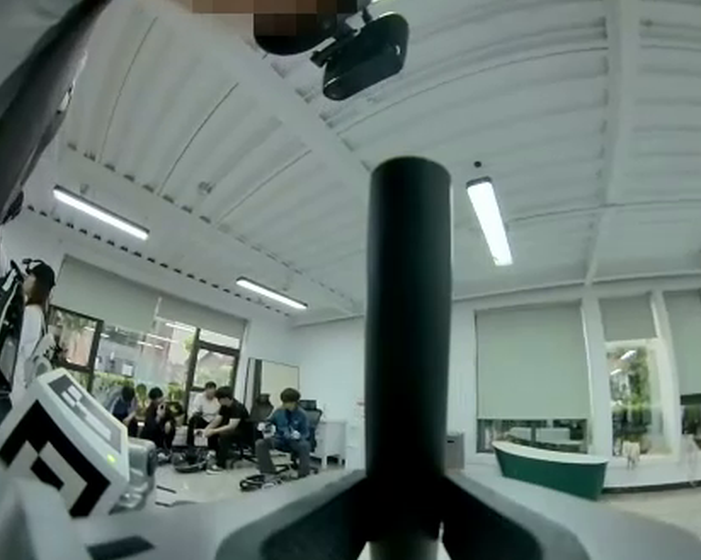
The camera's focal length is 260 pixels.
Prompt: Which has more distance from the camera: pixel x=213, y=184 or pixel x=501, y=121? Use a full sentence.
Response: Depth comparison of pixel x=501, y=121 and pixel x=213, y=184: the farther is pixel x=213, y=184.

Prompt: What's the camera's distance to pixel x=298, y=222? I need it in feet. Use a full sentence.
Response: The depth of pixel x=298, y=222 is 9.0 ft.

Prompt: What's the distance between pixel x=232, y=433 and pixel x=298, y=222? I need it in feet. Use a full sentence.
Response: The 3D distance between pixel x=232, y=433 and pixel x=298, y=222 comes to 9.0 ft.

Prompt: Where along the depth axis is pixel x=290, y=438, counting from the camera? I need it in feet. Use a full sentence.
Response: The z-distance from the camera to pixel x=290, y=438 is 8.9 ft.

